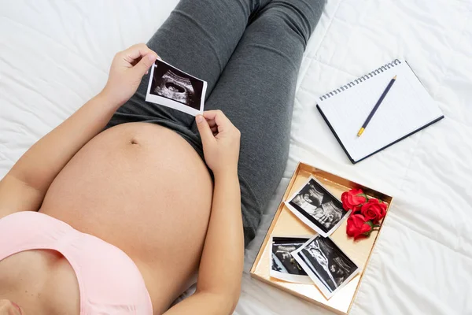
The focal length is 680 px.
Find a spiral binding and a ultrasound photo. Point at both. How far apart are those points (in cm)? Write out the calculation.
Spiral binding: at (361, 79), depth ≈ 152.3 cm
Ultrasound photo: at (318, 208), depth ≈ 138.9 cm
Gap across the image ≈ 30.3 cm
Depth gap = 152.3 − 138.9 = 13.4 cm
Straight-line distance = √(gap across the image² + depth gap²) = √(30.3² + 13.4²) = 33.1 cm
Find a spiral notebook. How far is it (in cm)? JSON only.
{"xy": [389, 114], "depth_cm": 148.2}
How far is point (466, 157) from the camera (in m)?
1.430
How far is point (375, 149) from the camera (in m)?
1.447
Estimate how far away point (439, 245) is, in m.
1.354
